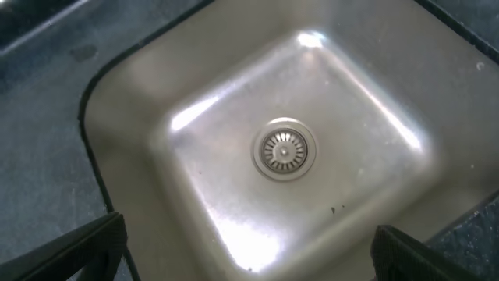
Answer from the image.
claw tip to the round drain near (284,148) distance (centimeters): 35.6
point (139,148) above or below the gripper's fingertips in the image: above
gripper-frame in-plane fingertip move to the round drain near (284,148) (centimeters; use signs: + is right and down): 5.7, 14.4
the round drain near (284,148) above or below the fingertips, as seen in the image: above
